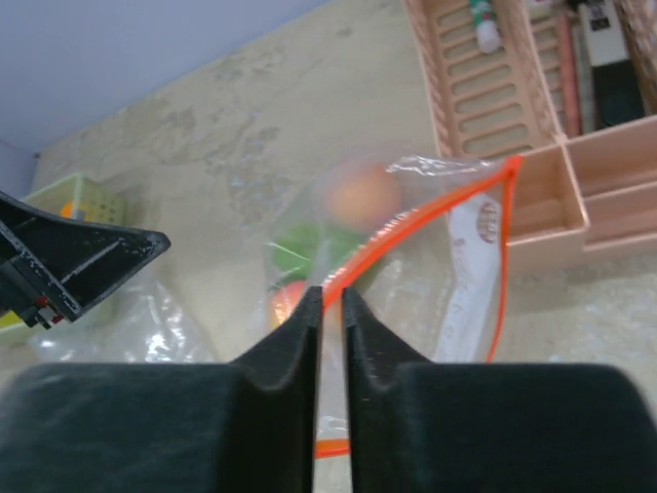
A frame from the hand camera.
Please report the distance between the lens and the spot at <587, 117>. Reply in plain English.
33.1cm or so.
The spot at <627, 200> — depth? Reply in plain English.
The camera is 28.0cm from the spot at <627, 200>.
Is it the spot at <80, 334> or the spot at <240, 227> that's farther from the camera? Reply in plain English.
I'd go with the spot at <80, 334>.
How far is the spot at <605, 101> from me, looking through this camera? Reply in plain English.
The depth is 28.9cm.
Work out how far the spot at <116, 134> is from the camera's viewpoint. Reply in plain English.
70.6cm or so.
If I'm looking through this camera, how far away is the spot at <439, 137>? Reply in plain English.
I'd estimate 34.2cm.
